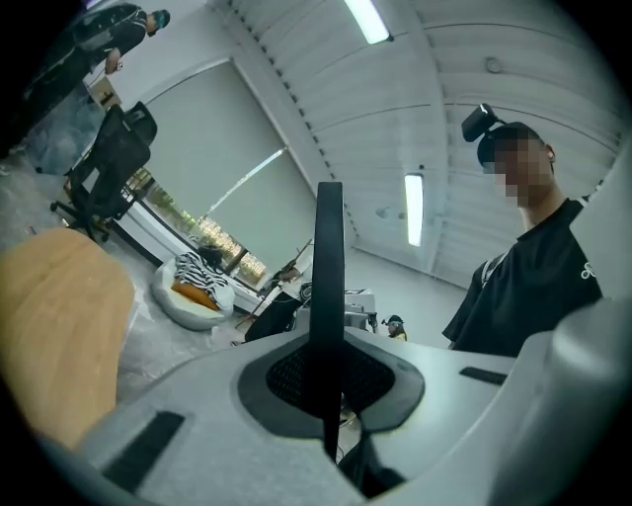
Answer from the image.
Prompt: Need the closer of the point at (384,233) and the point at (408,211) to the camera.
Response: point at (408,211)

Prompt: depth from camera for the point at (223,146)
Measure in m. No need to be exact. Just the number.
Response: 1.6

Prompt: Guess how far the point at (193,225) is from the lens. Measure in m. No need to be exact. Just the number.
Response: 1.7

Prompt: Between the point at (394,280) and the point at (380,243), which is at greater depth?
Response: point at (380,243)

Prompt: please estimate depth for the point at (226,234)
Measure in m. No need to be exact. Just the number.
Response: 2.1

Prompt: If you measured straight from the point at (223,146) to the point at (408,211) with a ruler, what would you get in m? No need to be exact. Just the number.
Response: 2.7

